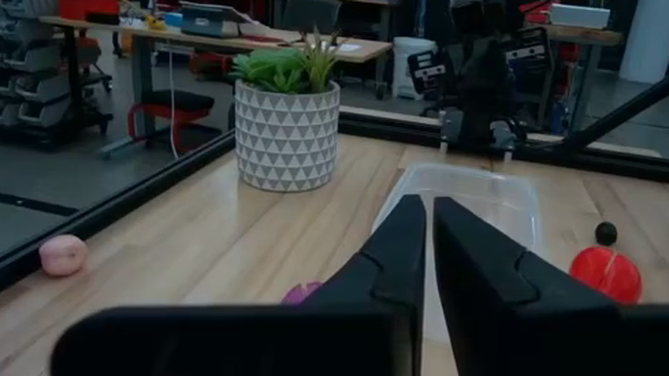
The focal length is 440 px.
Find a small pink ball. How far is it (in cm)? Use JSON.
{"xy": [62, 250], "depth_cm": 36.8}
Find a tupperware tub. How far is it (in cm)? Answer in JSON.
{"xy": [500, 196], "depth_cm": 45.1}
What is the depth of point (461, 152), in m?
0.77
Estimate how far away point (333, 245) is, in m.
0.46
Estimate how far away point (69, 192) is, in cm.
229.0
